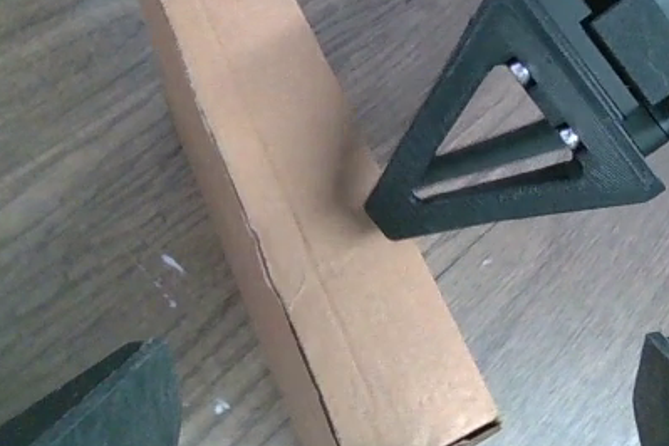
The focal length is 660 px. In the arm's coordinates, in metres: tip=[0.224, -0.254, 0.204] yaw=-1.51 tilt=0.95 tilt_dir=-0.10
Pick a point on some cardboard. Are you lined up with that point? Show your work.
Cardboard: at (373, 368)
Spot straight below the gripper: (327, 433)
Error right in the image: about 0.012 m
Error up in the image: about 0.018 m
Image right, in the arm's axes = (cos(yaw), sin(yaw)) = (cos(-1.51), sin(-1.51)) = (0.061, -0.998)
Image up, in the arm's axes = (-sin(yaw), cos(yaw)) = (0.998, 0.061)
Move = error right * image right + error up * image up = 0.012 * (0.061, -0.998) + 0.018 * (0.998, 0.061) = (0.019, -0.011) m
Goal = tip + move = (0.224, -0.254) + (0.019, -0.011) = (0.243, -0.265) m
Distance to move = sqrt(0.019^2 + (-0.011)^2) = 0.022 m
Lined up (within 0.02 m)? 0.022 >= 0.02, so no
